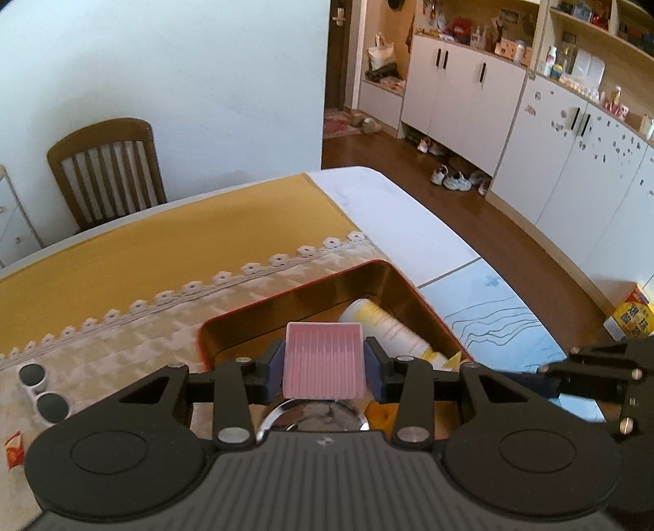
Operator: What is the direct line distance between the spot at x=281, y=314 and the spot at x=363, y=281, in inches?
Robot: 3.3 in
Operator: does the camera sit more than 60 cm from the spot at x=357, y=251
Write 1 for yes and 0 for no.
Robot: 0
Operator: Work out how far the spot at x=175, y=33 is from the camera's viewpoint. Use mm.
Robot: 649 mm
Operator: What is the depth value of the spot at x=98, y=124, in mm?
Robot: 656 mm
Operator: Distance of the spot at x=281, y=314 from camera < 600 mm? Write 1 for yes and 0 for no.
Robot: 1
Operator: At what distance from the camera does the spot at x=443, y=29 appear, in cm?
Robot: 165.9 cm
